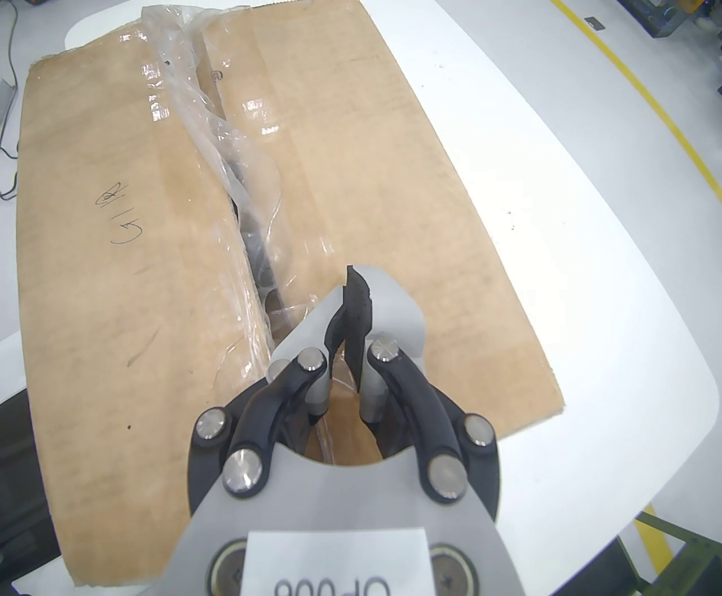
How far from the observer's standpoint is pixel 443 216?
0.150m

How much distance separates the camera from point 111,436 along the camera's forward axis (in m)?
0.113

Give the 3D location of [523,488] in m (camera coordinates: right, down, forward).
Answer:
(0.187, 0.210, 0.272)

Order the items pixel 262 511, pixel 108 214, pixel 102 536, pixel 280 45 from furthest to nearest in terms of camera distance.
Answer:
1. pixel 280 45
2. pixel 108 214
3. pixel 102 536
4. pixel 262 511

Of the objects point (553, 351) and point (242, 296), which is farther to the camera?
point (553, 351)

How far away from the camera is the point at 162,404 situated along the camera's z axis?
0.386 ft

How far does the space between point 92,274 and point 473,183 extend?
0.388 meters

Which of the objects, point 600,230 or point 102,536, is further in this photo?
point 600,230

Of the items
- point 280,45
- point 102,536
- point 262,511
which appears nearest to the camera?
point 262,511

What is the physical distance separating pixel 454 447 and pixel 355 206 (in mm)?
122

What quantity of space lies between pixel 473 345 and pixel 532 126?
16.52 inches

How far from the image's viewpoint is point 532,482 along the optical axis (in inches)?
10.79

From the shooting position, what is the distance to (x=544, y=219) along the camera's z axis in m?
0.343

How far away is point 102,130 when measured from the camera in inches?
5.81

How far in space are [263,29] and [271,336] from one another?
0.209 meters

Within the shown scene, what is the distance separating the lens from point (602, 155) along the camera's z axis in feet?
3.740

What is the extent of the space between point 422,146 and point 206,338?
0.160m

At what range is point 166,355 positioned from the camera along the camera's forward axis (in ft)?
0.402

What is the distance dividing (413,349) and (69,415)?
6.03 inches

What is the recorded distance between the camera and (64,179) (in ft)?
0.458

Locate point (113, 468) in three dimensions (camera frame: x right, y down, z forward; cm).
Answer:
(-10.1, 7.6, 10.9)

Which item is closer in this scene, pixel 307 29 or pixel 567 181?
pixel 307 29

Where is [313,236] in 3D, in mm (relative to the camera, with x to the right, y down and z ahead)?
(-20, -29, 142)
